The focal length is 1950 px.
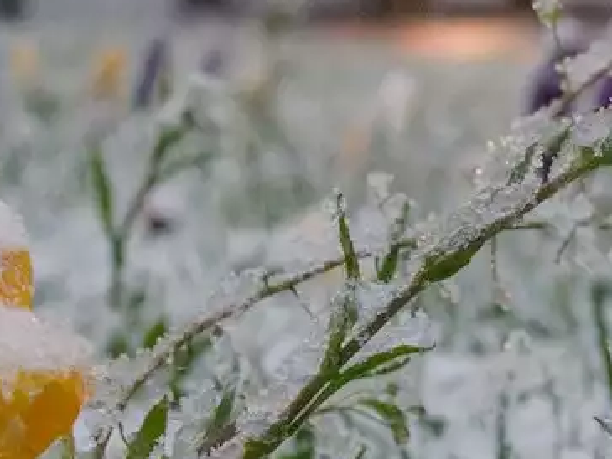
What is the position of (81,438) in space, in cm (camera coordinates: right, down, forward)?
(-12, 11, 103)

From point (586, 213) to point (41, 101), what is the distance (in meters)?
2.81

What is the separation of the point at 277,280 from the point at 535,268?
1511mm

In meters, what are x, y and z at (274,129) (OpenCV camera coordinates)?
(-0.05, -0.15, 2.96)

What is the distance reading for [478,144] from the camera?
3.43m

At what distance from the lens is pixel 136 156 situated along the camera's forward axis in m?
3.18

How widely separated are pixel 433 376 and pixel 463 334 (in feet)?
0.79

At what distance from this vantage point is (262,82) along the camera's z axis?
2886 millimetres

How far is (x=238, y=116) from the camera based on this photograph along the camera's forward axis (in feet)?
8.13

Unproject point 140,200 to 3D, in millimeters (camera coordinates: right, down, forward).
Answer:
(-134, -24, 1565)

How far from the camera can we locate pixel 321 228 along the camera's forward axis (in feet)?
3.41

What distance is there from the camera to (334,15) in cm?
878

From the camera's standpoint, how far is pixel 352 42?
6.96 meters

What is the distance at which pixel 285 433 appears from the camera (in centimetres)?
86

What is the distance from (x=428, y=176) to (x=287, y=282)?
2084 millimetres

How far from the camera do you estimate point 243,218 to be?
267 cm

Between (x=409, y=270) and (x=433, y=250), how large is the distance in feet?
0.07

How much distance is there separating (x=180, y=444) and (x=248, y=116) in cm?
200
